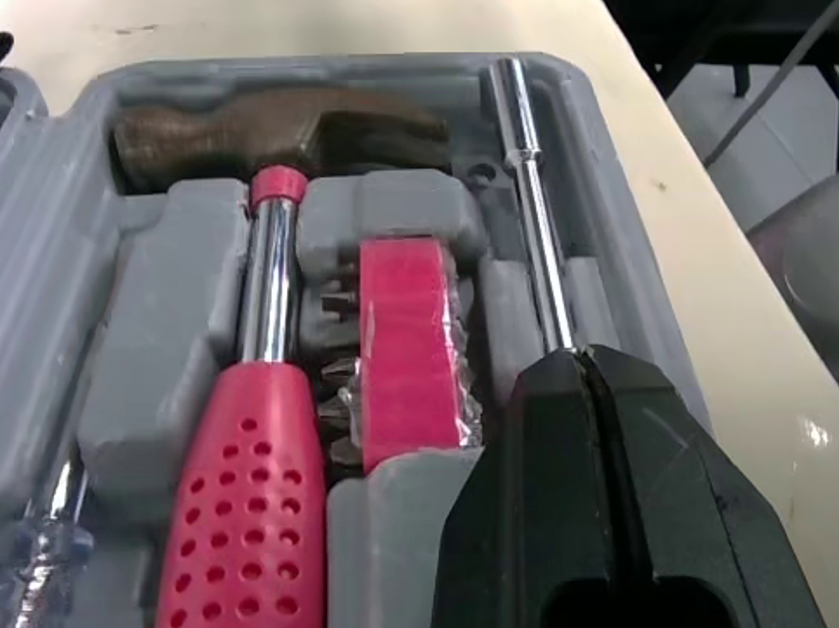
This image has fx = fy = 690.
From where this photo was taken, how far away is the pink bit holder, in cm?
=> 12 centimeters
